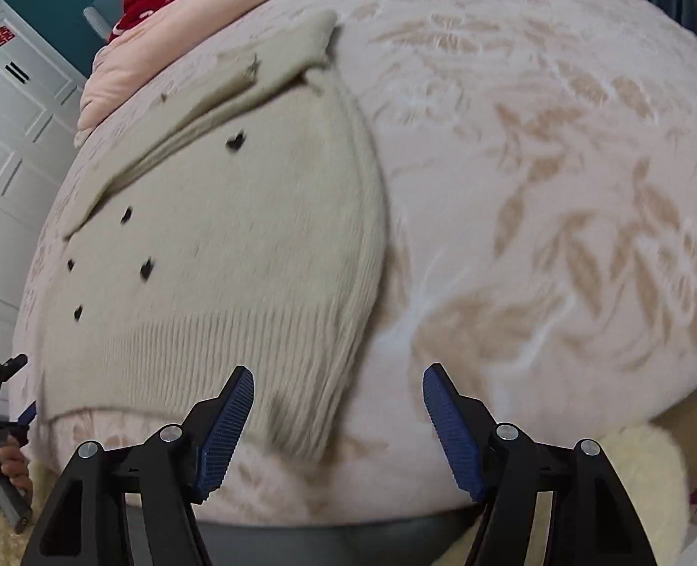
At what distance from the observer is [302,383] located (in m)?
0.149

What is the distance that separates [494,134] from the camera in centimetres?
16.7

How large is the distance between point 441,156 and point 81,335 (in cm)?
39.1

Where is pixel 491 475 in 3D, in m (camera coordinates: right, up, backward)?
(0.037, -0.049, -0.062)

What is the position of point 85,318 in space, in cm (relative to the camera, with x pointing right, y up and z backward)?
(-30.0, -3.7, -25.7)

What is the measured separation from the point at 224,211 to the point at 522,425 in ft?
0.771

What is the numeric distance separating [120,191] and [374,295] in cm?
39.8

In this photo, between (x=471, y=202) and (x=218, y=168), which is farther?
(x=218, y=168)

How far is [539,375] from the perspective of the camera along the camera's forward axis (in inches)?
4.47

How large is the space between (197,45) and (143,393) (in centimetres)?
96.6

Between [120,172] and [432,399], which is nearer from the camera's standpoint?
[432,399]

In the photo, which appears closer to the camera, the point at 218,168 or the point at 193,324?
the point at 193,324

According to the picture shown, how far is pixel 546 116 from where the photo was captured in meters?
0.160

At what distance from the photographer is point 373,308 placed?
0.497ft

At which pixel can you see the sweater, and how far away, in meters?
(236,238), 0.204 meters

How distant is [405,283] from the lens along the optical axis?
0.495 ft

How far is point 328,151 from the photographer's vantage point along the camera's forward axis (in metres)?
0.208

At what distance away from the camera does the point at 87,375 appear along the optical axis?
0.719ft
